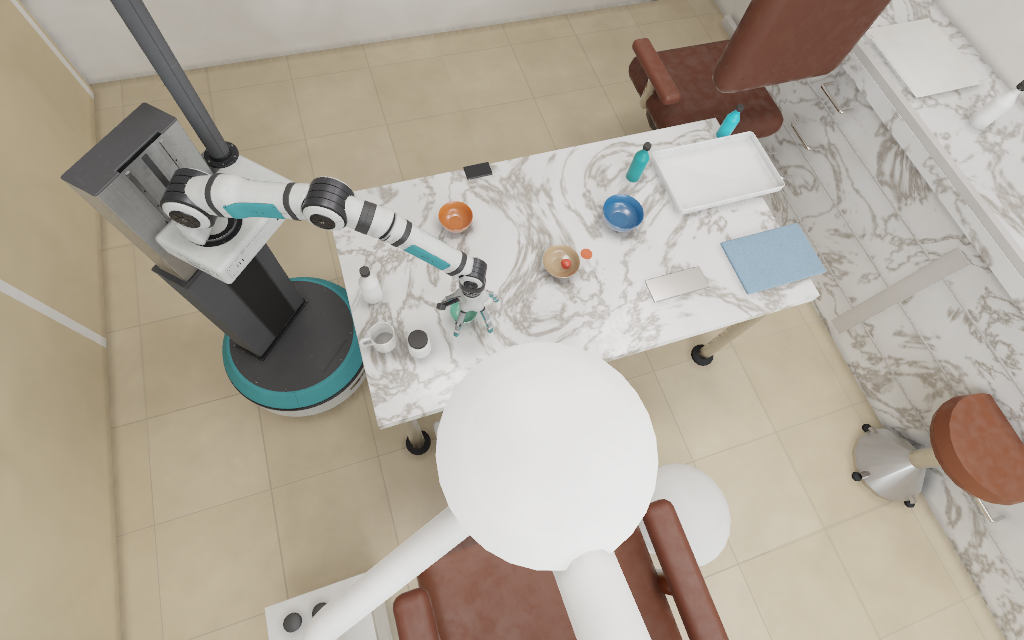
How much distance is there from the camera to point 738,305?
182.8 cm

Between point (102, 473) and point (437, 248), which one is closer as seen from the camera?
point (437, 248)

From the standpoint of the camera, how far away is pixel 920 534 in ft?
7.73

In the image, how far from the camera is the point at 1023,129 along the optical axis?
209.0 cm

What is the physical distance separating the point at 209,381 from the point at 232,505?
0.56 m

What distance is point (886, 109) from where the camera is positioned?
2.10 metres

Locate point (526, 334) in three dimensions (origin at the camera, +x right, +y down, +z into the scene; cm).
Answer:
(4.8, 4.8, 171.2)

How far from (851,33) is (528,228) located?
4.366ft

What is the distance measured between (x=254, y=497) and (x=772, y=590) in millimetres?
2215

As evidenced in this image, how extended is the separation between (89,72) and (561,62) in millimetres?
2669

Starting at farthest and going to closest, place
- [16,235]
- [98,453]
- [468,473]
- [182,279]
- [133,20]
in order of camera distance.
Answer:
[98,453] > [16,235] > [182,279] > [133,20] > [468,473]

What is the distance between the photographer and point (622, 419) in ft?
2.42

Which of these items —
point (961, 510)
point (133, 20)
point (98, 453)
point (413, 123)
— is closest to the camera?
point (133, 20)

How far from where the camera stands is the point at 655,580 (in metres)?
1.60

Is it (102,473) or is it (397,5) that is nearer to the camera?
(102,473)

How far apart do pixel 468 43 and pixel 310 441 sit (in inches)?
100.81

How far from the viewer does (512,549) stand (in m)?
0.68

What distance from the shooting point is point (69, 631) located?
66.97 inches

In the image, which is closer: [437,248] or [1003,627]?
[437,248]

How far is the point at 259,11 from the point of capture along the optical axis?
2825mm

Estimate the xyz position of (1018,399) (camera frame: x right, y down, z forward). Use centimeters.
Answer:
(188.1, 29.5, 193.1)

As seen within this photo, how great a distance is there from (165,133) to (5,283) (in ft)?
3.87

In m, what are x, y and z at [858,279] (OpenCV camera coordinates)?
(1.638, -0.191, 2.458)
